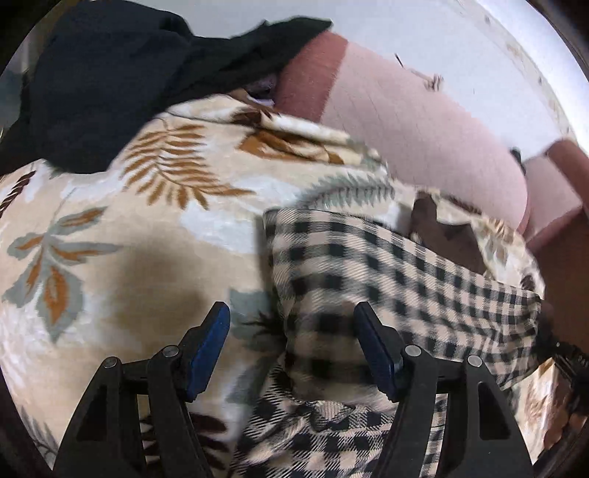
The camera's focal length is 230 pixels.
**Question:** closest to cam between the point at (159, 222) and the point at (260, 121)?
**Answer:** the point at (159, 222)

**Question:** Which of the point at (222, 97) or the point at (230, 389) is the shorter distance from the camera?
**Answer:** the point at (230, 389)

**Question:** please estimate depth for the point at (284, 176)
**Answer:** about 10.6 inches

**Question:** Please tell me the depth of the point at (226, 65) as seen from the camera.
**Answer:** about 10.2 inches

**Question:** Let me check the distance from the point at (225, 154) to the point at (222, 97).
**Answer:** about 4.1 inches

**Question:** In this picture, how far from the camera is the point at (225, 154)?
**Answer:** about 9.9 inches

